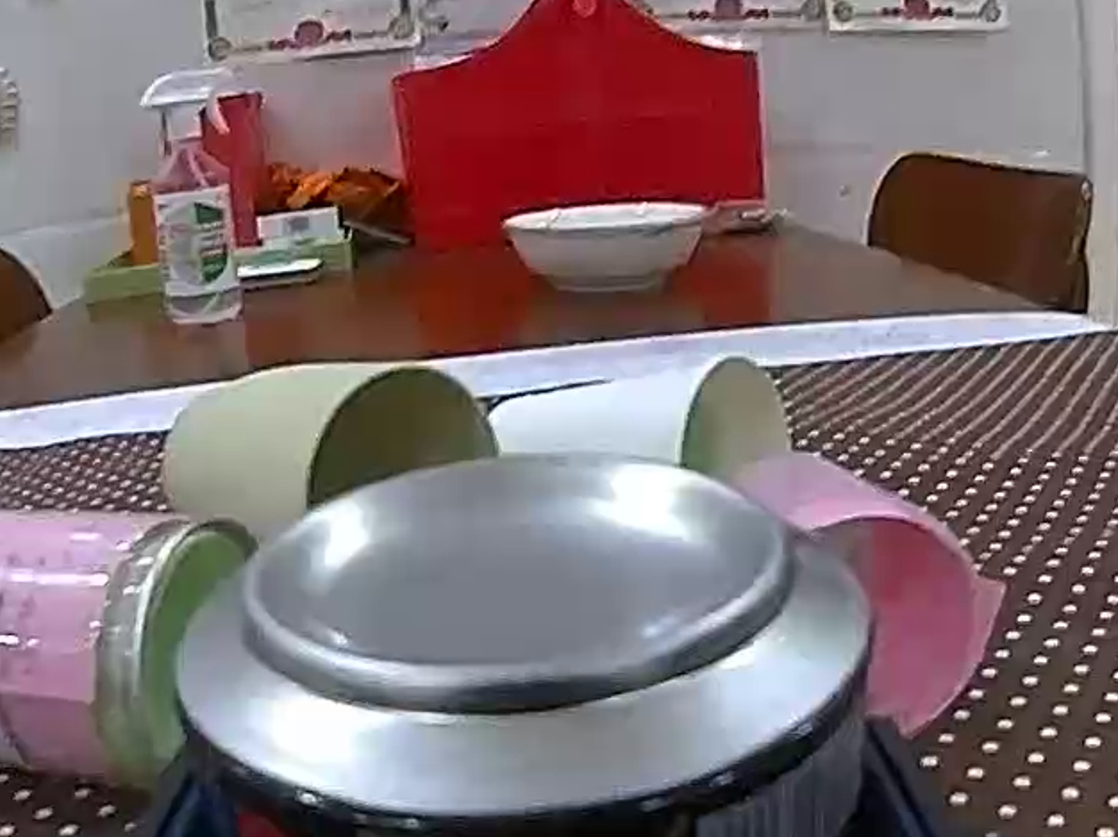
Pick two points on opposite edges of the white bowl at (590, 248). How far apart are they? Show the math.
Real span: about 14.6 cm
Edges: (518, 252), (696, 243)
Span in pixels = sqrt((696 - 518)^2 + (252 - 243)^2) = 178 px
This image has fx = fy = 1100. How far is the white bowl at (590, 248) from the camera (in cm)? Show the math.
Distance = focal length * real span / span in pixels = 1100 * 14.6 / 178 = 90.2 cm
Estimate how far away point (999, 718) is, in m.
0.26
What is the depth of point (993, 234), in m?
1.07
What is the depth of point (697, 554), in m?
0.10
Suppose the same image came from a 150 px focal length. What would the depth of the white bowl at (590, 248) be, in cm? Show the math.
Distance = focal length * real span / span in pixels = 150 * 14.6 / 178 = 12.3 cm
